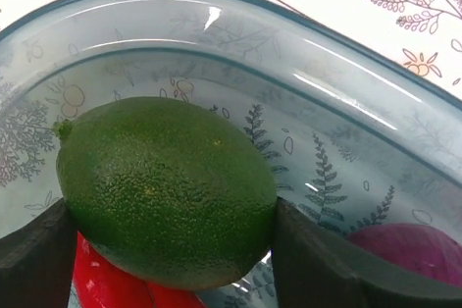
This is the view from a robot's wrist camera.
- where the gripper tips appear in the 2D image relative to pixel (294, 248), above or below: above
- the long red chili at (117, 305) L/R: left
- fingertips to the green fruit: 3 cm
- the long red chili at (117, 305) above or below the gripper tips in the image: below
